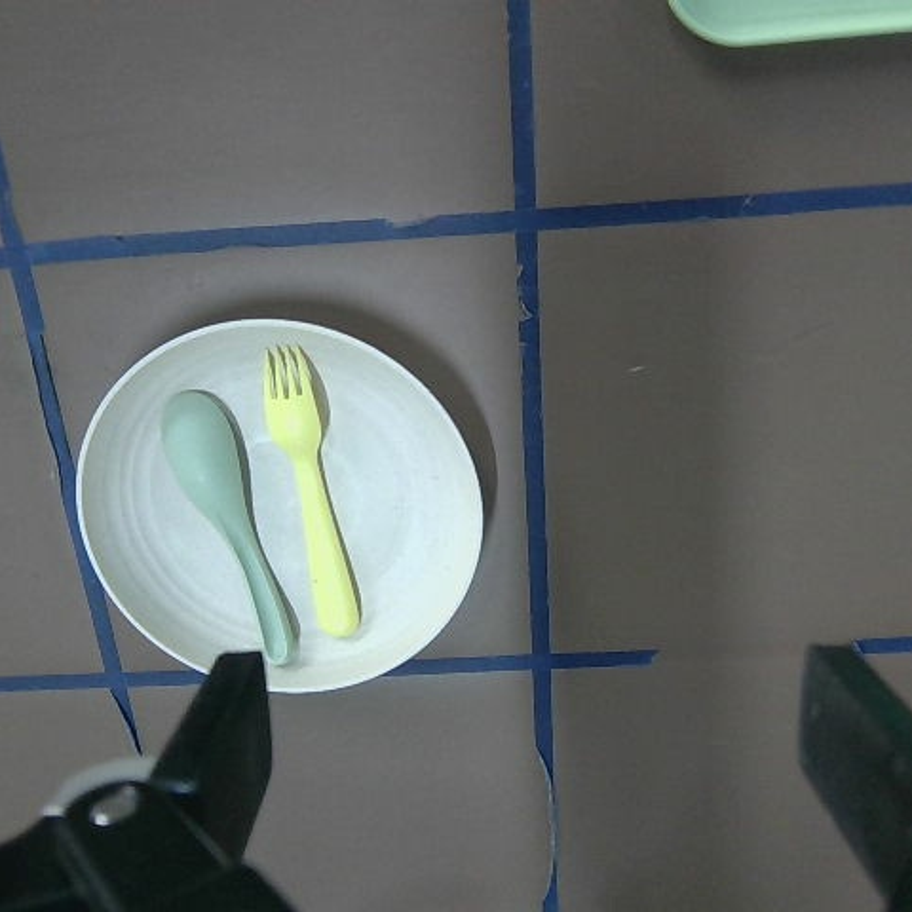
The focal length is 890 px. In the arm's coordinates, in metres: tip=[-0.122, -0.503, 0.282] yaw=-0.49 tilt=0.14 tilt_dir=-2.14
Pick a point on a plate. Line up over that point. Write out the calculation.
Plate: at (398, 460)
Where the gripper would land: (512, 333)
Offset right in the picture: about -0.057 m
Offset up in the picture: about -0.063 m
Picture right, in the arm's axes = (cos(yaw), sin(yaw)) = (cos(-0.49), sin(-0.49)) = (0.882, -0.471)
Picture up, in the arm's axes = (-sin(yaw), cos(yaw)) = (0.471, 0.882)
Move = offset right * picture right + offset up * picture up = -0.057 * (0.882, -0.471) + (-0.063) * (0.471, 0.882) = (-0.080, -0.029) m
Goal = tip + move = (-0.122, -0.503) + (-0.080, -0.029) = (-0.202, -0.532) m
Distance to move = sqrt((-0.080)^2 + (-0.029)^2) = 0.085 m
Lined up already (within 0.02 m)? 0.085 >= 0.02, so no
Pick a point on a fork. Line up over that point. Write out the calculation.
Fork: at (291, 409)
Where the gripper would land: (512, 333)
Offset right in the picture: about -0.105 m
Offset up in the picture: about -0.032 m
Picture right, in the arm's axes = (cos(yaw), sin(yaw)) = (cos(-0.49), sin(-0.49)) = (0.882, -0.471)
Picture up, in the arm's axes = (-sin(yaw), cos(yaw)) = (0.471, 0.882)
Move = offset right * picture right + offset up * picture up = -0.105 * (0.882, -0.471) + (-0.032) * (0.471, 0.882) = (-0.108, 0.021) m
Goal = tip + move = (-0.122, -0.503) + (-0.108, 0.021) = (-0.230, -0.482) m
Distance to move = sqrt((-0.108)^2 + 0.021^2) = 0.110 m
Lined up already (within 0.02 m)? 0.110 >= 0.02, so no
